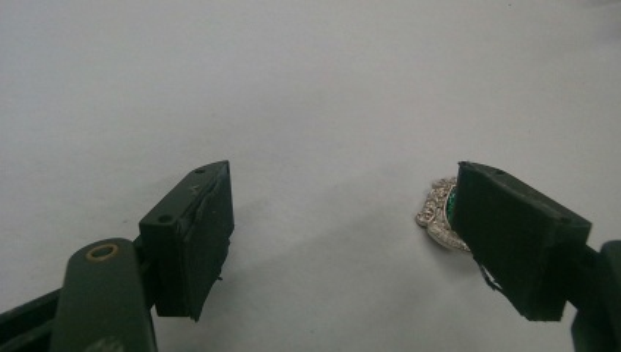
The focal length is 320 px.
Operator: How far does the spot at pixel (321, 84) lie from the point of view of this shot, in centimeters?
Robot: 15.4 centimeters
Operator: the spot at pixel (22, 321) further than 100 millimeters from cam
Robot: no
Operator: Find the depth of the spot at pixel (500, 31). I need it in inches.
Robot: 8.1 inches
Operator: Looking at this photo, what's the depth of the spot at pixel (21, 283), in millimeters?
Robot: 92 millimeters
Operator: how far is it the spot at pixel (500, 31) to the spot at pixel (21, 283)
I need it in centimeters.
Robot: 26.9 centimeters
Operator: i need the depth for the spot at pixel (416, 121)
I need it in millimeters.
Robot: 152 millimeters
